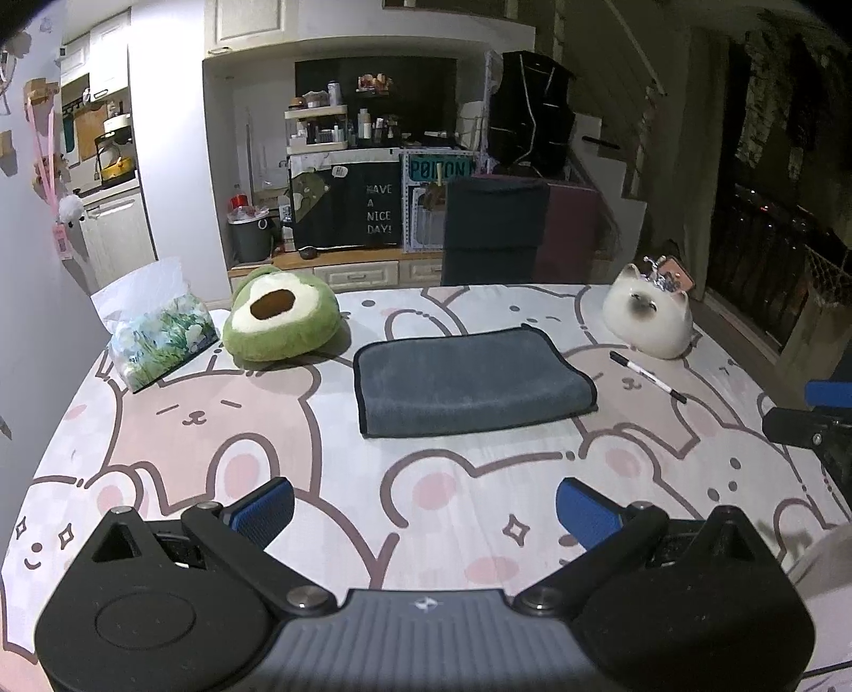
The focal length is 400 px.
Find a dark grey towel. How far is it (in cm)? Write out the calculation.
Position in the image: (468, 381)
Opposite edges: (355, 395), (577, 369)
Span in the image = √((577 − 355)² + (395 − 369)²) = 224 px
Real span ≈ 29.8 cm
Distance = focal length × real span ÷ span in the image = 400 × 29.8 ÷ 224 = 53.2 cm
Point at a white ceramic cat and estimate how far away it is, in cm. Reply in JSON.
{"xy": [649, 314], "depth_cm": 57.3}
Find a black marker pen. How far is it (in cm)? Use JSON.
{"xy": [647, 375], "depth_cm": 55.4}
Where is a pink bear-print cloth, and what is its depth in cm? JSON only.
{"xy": [223, 426], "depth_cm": 45.3}
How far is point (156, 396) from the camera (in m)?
0.490
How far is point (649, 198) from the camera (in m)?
2.426
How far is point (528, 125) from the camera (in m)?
1.701
